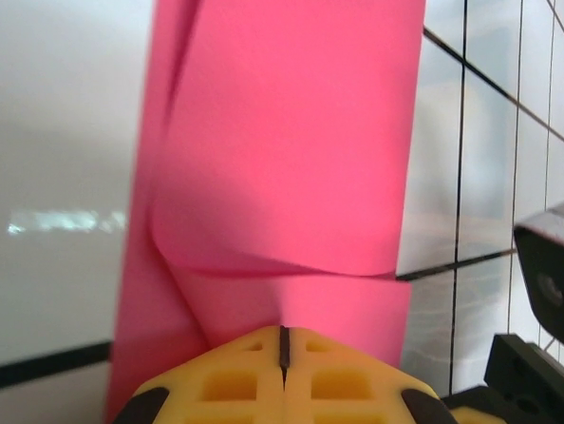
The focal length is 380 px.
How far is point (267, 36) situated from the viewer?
0.092 metres

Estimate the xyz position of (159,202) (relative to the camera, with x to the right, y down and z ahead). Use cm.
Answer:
(-2.4, -0.2, 7.4)

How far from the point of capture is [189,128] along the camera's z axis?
0.258 feet

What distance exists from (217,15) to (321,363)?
0.251 ft

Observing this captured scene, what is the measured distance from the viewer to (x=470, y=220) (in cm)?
19.8

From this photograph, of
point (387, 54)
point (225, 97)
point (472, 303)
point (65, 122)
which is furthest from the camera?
point (472, 303)

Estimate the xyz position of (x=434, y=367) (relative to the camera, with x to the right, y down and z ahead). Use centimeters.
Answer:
(7.0, 7.1, 17.2)

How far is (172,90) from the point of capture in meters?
0.076

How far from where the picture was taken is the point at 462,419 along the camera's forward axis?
11.8 centimetres

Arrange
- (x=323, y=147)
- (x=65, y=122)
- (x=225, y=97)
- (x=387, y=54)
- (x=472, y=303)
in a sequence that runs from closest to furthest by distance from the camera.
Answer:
(x=65, y=122)
(x=225, y=97)
(x=323, y=147)
(x=387, y=54)
(x=472, y=303)

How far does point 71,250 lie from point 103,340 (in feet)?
0.059

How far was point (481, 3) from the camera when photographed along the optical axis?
0.649 ft

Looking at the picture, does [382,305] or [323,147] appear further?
[382,305]

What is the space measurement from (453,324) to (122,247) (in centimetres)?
17.2

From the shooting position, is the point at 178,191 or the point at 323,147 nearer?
the point at 178,191

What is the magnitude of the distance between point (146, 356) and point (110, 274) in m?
0.018

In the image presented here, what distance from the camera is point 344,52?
0.114 meters

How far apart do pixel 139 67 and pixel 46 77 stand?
1.6 cm

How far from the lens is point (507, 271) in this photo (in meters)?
0.250

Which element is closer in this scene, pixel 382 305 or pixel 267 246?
pixel 267 246

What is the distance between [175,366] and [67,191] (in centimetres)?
4.1

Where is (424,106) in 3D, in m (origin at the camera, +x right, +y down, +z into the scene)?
(0.059, -0.044, 0.155)

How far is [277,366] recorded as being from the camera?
0.072m
